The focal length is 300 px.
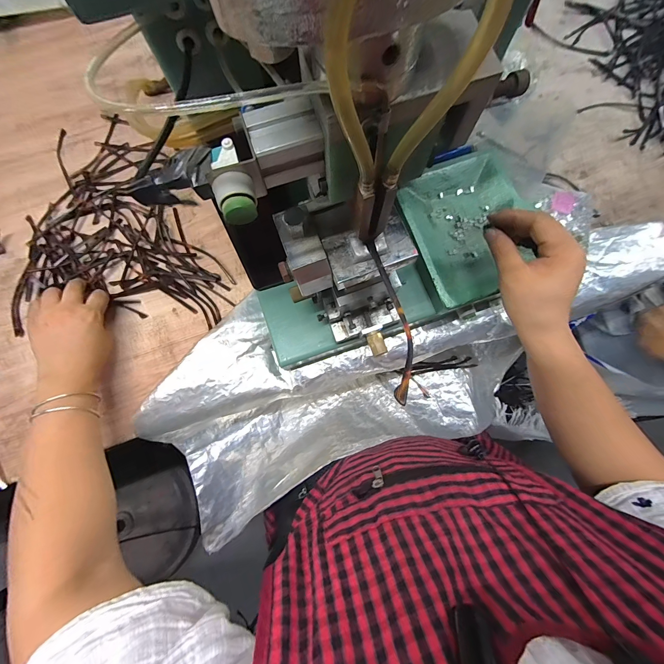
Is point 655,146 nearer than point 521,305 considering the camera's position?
No

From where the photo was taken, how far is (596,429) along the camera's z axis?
0.982ft

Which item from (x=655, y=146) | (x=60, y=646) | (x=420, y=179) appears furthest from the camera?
(x=655, y=146)

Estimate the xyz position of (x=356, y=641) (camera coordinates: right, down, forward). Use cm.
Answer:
(1.4, 17.7, 17.0)

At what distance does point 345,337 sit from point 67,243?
44.5cm

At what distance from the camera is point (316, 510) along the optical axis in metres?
0.275

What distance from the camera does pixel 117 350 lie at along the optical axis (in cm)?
42.3

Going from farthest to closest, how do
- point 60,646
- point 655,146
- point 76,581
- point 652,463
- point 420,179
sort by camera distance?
1. point 655,146
2. point 420,179
3. point 652,463
4. point 76,581
5. point 60,646

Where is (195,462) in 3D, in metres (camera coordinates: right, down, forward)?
(-0.232, 0.222, 0.503)

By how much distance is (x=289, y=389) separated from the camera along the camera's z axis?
40.9 cm

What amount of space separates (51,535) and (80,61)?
0.713 meters

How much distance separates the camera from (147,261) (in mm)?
444

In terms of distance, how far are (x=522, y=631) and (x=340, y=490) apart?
153mm

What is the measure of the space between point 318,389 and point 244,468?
184 mm

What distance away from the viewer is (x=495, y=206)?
390 millimetres

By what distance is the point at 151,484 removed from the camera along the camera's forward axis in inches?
38.90

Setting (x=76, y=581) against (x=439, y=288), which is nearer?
(x=76, y=581)

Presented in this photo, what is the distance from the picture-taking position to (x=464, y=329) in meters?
0.418

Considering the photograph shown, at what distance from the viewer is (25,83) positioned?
1.683 ft

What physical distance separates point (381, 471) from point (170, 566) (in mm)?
1078

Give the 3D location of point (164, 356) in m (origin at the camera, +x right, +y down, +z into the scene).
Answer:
(-0.238, 0.035, 0.422)

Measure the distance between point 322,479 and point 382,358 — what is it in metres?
0.173

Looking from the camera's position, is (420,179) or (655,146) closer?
(420,179)
